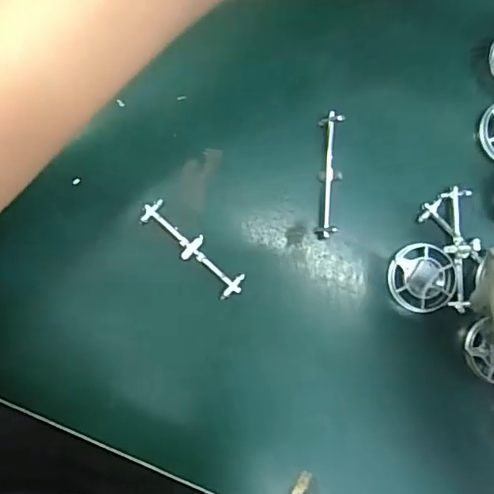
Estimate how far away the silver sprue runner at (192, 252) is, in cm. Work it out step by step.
Opposite edges: (147, 204), (239, 293)
Physical size ≈ 7.3 cm
Apparent size = √((239 − 147)² + (293 − 204)²) = 128 px
Focal length ≈ 510 px
Depth = focal length × physical size / apparent size = 510 × 7.3 / 128 = 29.1 cm
